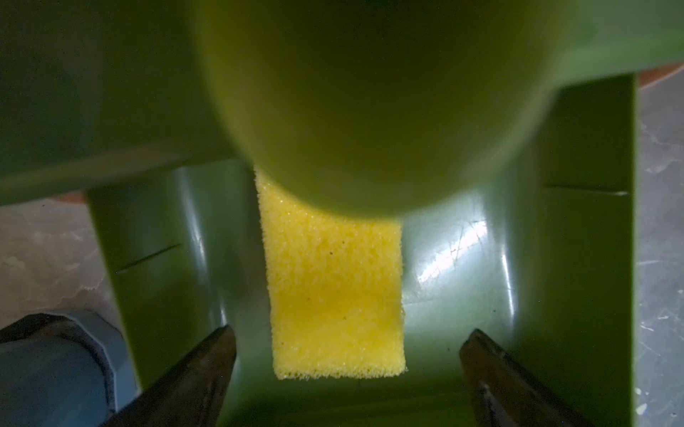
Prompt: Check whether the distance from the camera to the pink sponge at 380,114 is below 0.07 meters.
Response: Pink sponge not visible.

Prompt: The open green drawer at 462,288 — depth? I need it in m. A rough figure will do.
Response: 0.14

